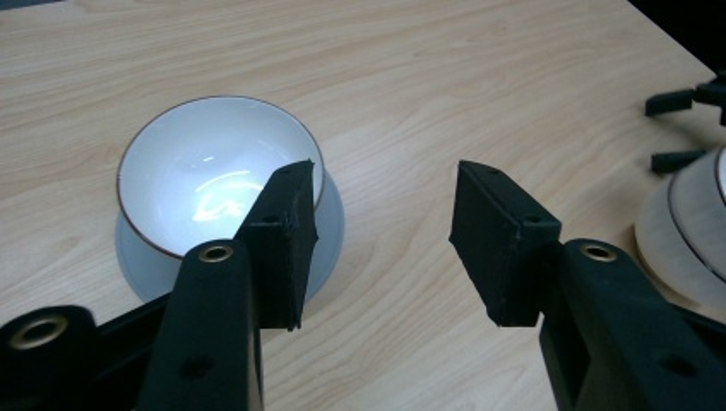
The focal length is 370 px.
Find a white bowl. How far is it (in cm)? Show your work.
Location: (204, 154)
Endpoints: (122, 205), (306, 130)
Apparent size = √((306 − 122)² + (205 − 130)²) = 199 px
True size ≈ 11.2 cm
Depth = focal length × true size ÷ apparent size = 370 × 11.2 ÷ 199 = 20.8 cm
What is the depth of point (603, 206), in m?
0.345
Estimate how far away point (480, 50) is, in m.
0.417
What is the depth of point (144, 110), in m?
0.307
